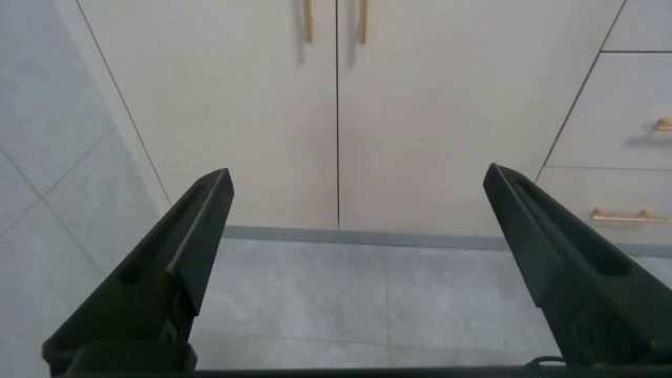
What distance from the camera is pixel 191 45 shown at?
56.9 cm

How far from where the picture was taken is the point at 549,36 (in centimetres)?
52.8

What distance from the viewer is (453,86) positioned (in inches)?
23.38

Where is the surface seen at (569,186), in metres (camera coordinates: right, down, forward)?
(0.507, -0.012, 0.732)

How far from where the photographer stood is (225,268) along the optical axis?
0.936 metres

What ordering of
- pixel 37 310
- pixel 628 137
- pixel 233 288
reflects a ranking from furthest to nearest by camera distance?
pixel 233 288 → pixel 628 137 → pixel 37 310

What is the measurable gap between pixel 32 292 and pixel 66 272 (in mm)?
63

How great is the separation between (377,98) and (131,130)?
0.497 m

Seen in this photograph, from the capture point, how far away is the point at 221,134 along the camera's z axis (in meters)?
0.689

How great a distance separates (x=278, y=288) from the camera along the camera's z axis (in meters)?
0.890

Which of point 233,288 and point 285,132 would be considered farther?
point 233,288

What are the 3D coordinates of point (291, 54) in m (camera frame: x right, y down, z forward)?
(-0.072, -0.230, 0.572)

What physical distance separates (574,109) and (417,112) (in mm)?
280

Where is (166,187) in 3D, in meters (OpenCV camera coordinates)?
(-0.393, -0.010, 0.798)

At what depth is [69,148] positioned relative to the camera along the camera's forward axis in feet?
1.891

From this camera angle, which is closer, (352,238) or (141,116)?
(141,116)

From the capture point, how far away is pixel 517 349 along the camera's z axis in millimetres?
764

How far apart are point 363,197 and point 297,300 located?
31.3 centimetres

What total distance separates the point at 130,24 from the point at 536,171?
80.0 cm

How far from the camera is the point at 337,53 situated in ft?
1.860

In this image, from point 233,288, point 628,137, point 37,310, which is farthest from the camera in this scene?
point 233,288

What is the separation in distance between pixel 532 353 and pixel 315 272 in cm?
54.2

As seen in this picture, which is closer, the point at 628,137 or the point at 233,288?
the point at 628,137
